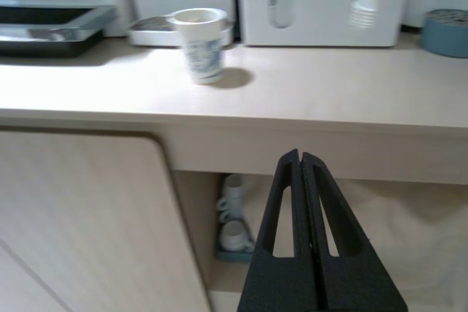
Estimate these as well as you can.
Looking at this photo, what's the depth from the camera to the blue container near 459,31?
52.6 centimetres
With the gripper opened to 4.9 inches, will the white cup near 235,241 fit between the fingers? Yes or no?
Yes
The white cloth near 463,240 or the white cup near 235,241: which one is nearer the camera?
The white cloth
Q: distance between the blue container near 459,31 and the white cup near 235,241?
61.8 centimetres
